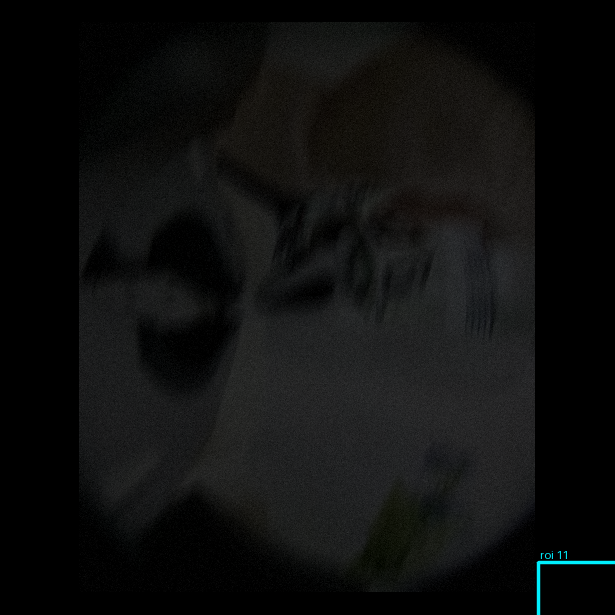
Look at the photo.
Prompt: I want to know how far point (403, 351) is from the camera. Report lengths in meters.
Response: 0.548

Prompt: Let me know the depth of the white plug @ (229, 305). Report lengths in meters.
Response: 0.098

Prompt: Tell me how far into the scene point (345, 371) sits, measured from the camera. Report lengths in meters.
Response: 0.647

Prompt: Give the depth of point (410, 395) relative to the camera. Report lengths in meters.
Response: 0.417

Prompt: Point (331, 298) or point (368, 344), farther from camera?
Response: point (368, 344)

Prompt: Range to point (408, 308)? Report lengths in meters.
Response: 3.078

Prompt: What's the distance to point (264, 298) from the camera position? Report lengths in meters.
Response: 0.142

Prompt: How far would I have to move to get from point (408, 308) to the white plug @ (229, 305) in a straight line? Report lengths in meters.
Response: 4.091

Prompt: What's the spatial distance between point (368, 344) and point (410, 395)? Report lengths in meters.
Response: 0.309

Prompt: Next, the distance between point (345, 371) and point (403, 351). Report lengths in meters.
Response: 0.307

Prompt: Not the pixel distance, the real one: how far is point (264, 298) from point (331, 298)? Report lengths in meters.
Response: 0.080

